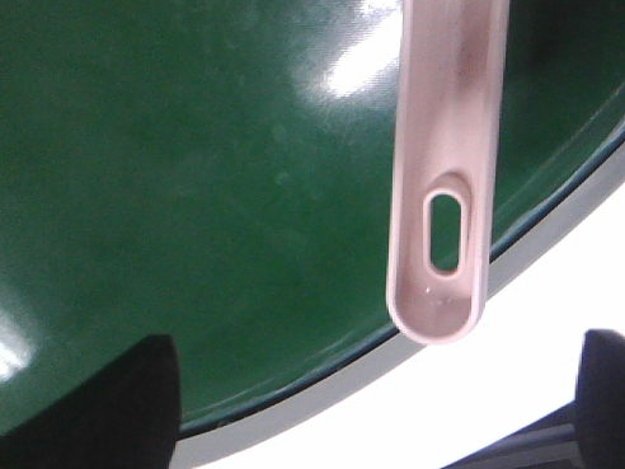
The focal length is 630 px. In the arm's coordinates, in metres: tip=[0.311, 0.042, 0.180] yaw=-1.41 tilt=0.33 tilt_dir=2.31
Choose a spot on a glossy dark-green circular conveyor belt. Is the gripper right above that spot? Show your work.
Glossy dark-green circular conveyor belt: at (194, 93)
Where the gripper would land: (453, 173)
Offset right in the image ~ -0.134 m
Offset up in the image ~ -0.020 m, after correcting for the viewing angle (in raw pixels, the point is above the landing spot)
Image right, in the arm's axes = (cos(yaw), sin(yaw)) = (cos(-1.41), sin(-1.41)) = (0.160, -0.987)
Image up, in the arm's axes = (-sin(yaw), cos(yaw)) = (0.987, 0.160)
Move = offset right * image right + offset up * image up = -0.134 * (0.160, -0.987) + (-0.020) * (0.987, 0.160) = (-0.041, 0.129) m
Target = tip + move = (0.311, 0.042) + (-0.041, 0.129) = (0.270, 0.171) m
Distance to move = sqrt((-0.041)**2 + 0.129**2) = 0.135 m
Lined up (within 0.02 m)? 0.135 >= 0.02, so no
